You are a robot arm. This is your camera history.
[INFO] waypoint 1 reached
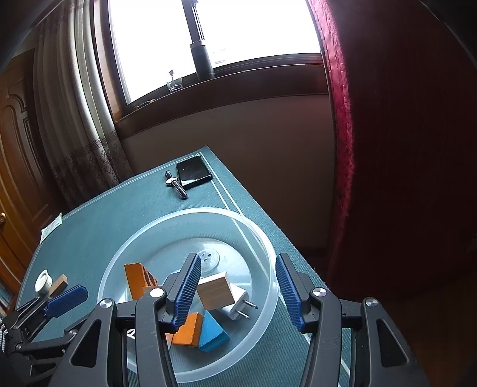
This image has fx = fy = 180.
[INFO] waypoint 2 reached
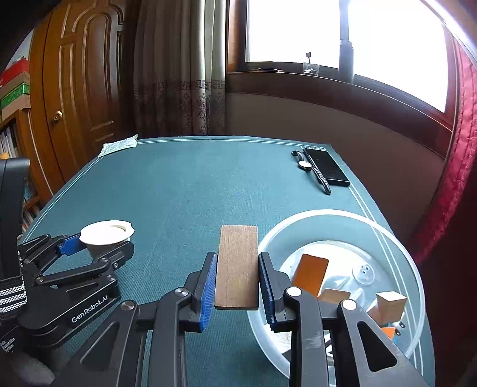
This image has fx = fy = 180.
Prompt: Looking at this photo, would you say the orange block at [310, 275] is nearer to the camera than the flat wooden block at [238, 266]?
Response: no

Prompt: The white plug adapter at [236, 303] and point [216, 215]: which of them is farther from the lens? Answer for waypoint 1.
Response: point [216, 215]

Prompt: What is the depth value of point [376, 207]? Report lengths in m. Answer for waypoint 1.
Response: 0.361 meters

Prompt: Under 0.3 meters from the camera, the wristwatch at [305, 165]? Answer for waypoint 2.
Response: no

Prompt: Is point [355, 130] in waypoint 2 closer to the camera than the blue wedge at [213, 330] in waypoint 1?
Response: no

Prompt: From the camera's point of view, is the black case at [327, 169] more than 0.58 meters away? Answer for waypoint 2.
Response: no

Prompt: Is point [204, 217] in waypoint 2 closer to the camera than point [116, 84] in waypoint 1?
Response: yes

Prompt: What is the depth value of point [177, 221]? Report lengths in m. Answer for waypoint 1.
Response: 0.261 meters

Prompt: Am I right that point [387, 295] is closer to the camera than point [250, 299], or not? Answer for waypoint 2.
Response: no

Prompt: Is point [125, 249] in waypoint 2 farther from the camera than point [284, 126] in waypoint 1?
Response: no

